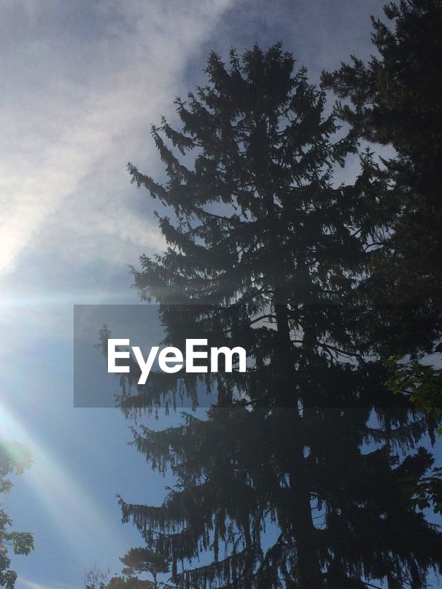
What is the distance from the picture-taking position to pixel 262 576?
15522mm

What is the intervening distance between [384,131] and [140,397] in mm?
8429

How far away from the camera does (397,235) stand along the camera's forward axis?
12.9 meters

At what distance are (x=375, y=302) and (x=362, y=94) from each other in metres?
4.47

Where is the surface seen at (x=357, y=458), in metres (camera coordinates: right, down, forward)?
(2.97, 3.59, 15.55)

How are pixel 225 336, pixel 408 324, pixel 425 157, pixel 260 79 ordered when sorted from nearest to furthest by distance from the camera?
pixel 408 324 → pixel 425 157 → pixel 225 336 → pixel 260 79

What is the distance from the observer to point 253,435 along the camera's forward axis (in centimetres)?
1614

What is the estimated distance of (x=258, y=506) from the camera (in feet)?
52.8

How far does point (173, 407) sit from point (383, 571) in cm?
617

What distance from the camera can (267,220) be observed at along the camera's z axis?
60.8 ft

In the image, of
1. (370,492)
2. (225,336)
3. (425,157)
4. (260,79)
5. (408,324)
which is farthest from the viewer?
(260,79)

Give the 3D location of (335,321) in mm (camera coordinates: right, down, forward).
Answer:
(2743, 658, 17389)

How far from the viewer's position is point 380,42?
48.7ft

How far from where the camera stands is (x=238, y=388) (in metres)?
17.5

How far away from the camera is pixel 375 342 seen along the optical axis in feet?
41.6

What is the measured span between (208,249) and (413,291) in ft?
23.7

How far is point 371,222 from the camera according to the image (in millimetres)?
15640

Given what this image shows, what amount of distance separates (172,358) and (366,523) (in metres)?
6.13

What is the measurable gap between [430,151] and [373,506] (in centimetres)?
737

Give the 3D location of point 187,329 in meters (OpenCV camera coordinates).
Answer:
(-0.82, 0.88, 17.66)

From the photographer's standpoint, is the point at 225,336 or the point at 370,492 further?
the point at 225,336
